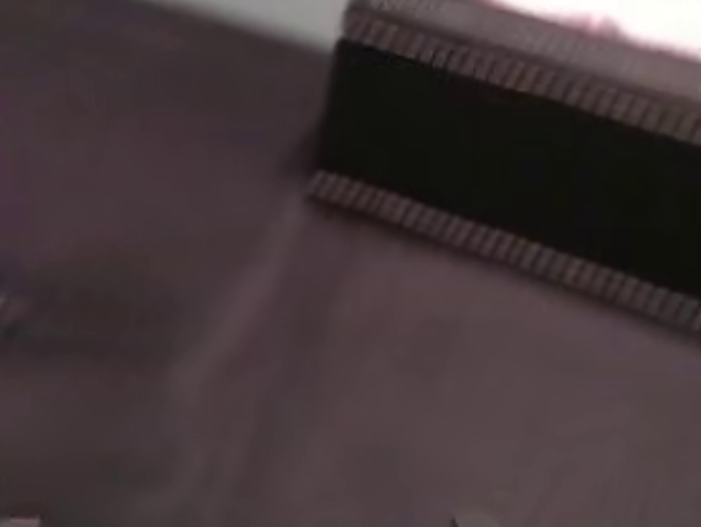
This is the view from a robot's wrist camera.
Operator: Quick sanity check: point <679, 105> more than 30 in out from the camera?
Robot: Nope.
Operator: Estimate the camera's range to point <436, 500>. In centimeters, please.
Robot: 32.3 cm.
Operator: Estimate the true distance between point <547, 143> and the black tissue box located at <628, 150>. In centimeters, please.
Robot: 2.8 cm.
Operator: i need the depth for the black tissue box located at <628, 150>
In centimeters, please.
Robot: 37.6 cm.
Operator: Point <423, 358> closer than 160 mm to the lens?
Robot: Nope.
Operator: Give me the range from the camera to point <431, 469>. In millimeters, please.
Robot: 333 mm.
